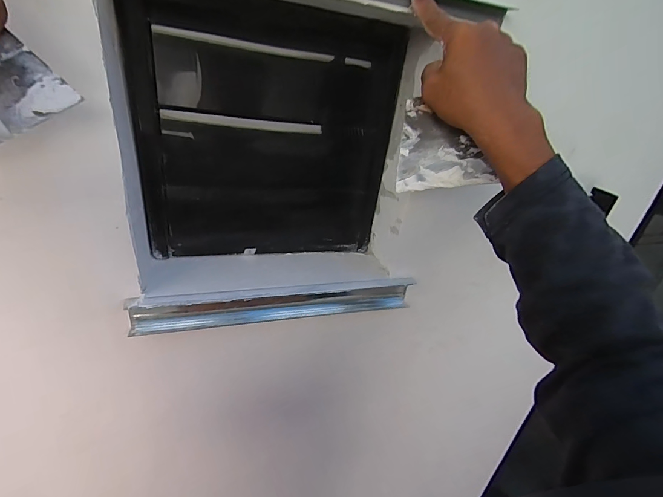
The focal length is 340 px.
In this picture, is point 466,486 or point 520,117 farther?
point 466,486

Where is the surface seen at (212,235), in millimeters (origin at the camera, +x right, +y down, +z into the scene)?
(-183, -20, 527)

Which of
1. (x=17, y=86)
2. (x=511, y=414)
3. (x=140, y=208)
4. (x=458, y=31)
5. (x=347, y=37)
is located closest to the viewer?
(x=17, y=86)

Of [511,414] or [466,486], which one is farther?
[466,486]

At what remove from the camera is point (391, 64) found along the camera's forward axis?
47.6 centimetres

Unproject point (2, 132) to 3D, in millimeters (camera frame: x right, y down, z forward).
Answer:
(-238, -84, 248)

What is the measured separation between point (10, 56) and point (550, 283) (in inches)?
18.16

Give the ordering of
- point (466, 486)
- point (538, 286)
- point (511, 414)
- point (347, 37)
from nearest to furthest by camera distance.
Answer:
point (538, 286), point (347, 37), point (511, 414), point (466, 486)

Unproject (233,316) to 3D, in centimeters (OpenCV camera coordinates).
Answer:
(-13.5, 9.3, 47.1)

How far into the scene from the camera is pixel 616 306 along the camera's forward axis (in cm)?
28.9

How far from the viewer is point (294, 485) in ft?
2.46

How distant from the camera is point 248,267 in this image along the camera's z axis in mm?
526

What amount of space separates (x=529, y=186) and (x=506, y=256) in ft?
0.24

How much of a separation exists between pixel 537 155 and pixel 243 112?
592mm

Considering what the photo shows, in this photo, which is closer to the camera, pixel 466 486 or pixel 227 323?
pixel 227 323

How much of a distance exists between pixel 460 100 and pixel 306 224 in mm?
316

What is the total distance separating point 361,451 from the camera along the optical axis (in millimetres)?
742

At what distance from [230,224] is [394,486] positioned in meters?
0.63

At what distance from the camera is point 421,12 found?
0.33 meters

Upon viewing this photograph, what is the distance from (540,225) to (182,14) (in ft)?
1.90

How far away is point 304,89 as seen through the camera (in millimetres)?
602

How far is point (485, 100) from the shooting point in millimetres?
283

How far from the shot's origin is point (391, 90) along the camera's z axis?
491mm
